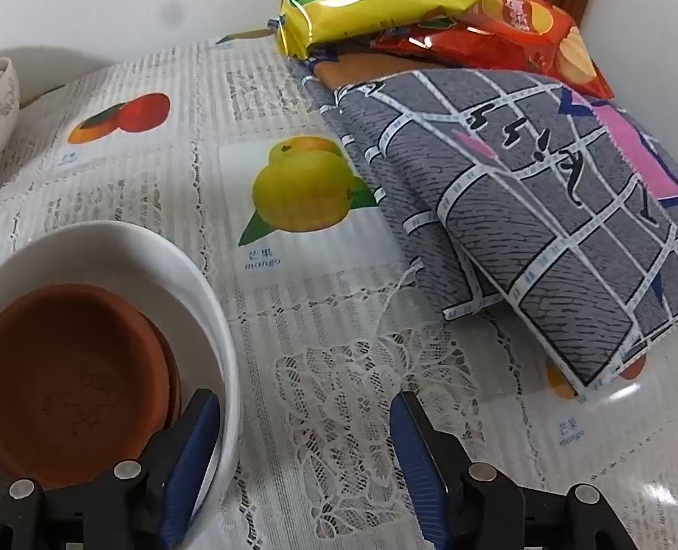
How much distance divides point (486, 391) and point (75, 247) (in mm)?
172

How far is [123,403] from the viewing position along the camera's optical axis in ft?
0.349

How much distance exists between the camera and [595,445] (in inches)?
5.34

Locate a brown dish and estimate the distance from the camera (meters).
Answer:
(72, 381), 0.101 meters

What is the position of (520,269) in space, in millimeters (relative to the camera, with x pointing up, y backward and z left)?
(3, -117, -62)

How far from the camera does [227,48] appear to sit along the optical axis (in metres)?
0.280

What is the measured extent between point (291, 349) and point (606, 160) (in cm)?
22.1

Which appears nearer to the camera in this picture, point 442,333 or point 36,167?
point 442,333

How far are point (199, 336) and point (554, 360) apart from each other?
11.7cm

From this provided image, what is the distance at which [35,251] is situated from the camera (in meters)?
0.105

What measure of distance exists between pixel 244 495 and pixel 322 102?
22.6 centimetres

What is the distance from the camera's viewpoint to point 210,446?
0.280ft

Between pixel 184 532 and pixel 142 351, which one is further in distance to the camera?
pixel 142 351

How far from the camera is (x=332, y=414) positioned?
0.139 m

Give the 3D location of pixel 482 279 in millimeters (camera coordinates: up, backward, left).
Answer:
(-1, -149, -60)

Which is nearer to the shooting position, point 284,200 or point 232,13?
point 284,200

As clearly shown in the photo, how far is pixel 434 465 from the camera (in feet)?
0.239

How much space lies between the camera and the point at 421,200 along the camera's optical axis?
0.524ft
